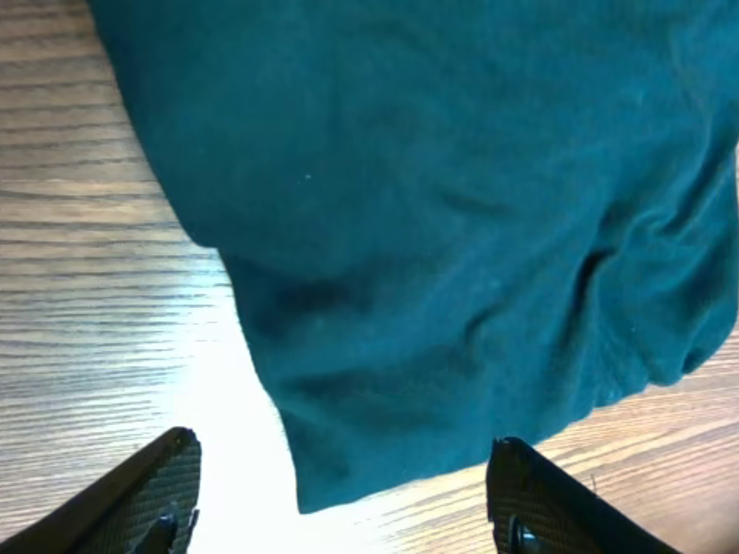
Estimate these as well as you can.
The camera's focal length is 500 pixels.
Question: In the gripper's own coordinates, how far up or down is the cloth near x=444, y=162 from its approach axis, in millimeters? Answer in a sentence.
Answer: Shift 36 millimeters up.

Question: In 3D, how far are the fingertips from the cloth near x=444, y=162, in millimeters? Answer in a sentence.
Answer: The cloth near x=444, y=162 is 98 millimeters away.

